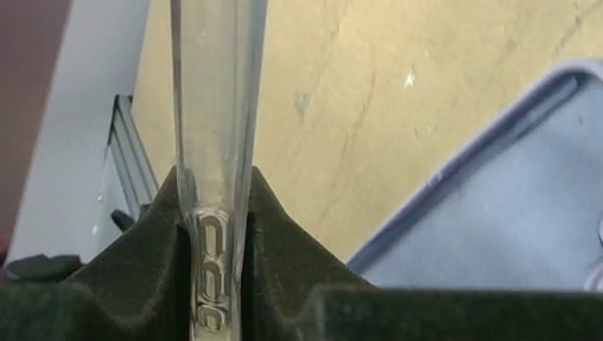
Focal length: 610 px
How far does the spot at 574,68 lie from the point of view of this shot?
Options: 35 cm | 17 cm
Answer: 17 cm
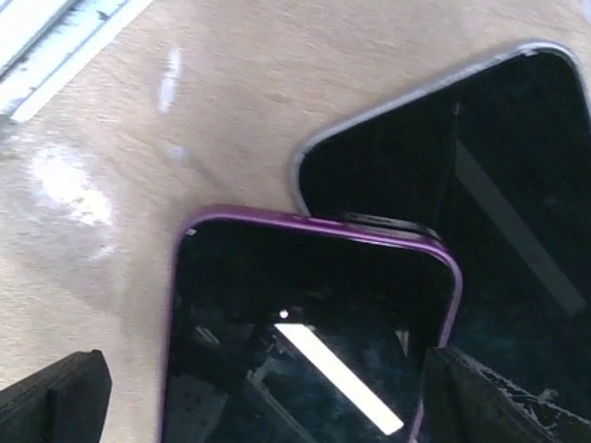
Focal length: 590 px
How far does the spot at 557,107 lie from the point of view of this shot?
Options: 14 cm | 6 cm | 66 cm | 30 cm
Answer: 14 cm
